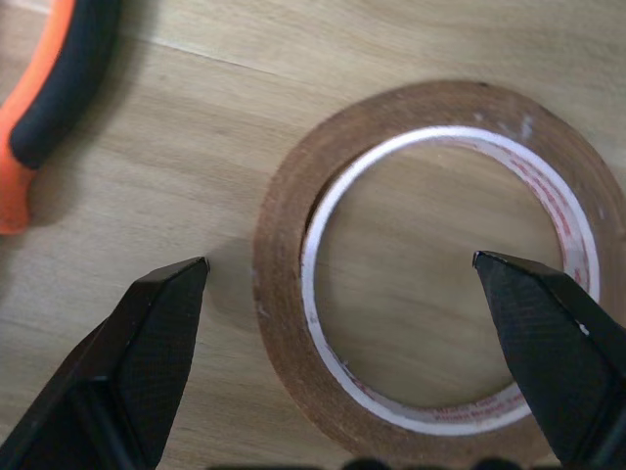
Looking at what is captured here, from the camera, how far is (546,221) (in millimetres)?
110

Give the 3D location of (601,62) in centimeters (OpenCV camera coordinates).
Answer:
(8.4, -5.0, 11.0)

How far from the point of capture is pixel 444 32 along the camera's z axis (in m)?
0.107

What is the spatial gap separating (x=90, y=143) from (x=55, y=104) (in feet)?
0.041

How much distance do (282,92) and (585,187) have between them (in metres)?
0.088

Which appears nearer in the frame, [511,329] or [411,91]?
[511,329]

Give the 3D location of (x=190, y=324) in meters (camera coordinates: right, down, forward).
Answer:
(-0.026, 0.020, 0.086)

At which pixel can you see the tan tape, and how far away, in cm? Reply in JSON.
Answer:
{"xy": [431, 285], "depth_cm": 10.8}

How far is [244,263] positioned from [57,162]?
58mm

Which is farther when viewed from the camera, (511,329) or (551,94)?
(551,94)

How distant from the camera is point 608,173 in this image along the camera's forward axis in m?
0.106

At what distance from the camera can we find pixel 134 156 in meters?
0.106

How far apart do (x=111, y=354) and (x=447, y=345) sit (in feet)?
0.281

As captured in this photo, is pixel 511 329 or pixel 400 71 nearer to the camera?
pixel 511 329

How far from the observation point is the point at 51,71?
93 mm

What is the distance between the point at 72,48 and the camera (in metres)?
0.094

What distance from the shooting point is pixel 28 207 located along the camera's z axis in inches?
4.09

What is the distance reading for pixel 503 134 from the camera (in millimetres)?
107
